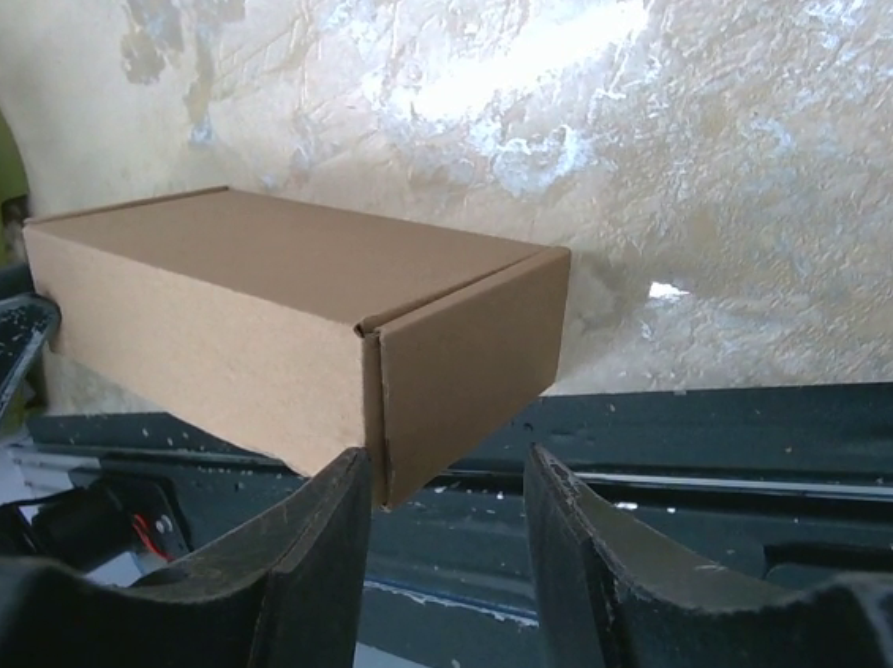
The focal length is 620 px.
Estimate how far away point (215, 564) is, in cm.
7.8
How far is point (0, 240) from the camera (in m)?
0.426
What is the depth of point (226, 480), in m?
0.408
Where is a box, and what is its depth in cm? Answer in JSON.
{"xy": [308, 332], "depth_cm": 14.9}
